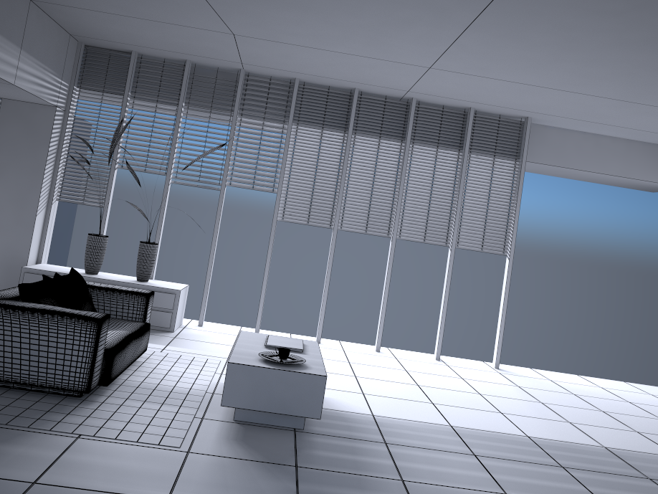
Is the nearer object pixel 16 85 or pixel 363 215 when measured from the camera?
pixel 16 85

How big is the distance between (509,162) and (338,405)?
412cm

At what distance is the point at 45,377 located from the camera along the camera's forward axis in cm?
409

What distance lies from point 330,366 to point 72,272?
8.53ft

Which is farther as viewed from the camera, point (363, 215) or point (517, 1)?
point (363, 215)

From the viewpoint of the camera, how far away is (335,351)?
23.6 ft

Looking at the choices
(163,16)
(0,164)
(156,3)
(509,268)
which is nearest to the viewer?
(156,3)

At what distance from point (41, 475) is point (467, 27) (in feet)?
13.4

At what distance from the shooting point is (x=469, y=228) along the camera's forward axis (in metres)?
7.73

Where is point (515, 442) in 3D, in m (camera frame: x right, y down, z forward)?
(1.37, 1.42, 4.80)

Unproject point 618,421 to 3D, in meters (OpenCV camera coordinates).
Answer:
(2.64, 1.58, 5.95)

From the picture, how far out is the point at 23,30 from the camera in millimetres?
5802

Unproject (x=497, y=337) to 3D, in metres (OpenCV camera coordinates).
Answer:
(2.02, 1.07, 7.73)

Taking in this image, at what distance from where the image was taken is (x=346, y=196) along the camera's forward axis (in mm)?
7605

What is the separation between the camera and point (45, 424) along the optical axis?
369cm

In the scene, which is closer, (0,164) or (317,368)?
(317,368)

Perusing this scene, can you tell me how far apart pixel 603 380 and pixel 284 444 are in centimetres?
549

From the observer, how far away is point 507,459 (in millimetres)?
4359

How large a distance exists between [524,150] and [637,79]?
2.18 m

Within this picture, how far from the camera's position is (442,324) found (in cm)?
762

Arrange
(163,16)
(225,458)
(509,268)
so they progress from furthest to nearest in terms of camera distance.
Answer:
(509,268), (163,16), (225,458)

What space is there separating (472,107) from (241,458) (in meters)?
5.32

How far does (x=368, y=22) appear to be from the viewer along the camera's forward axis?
16.5 ft
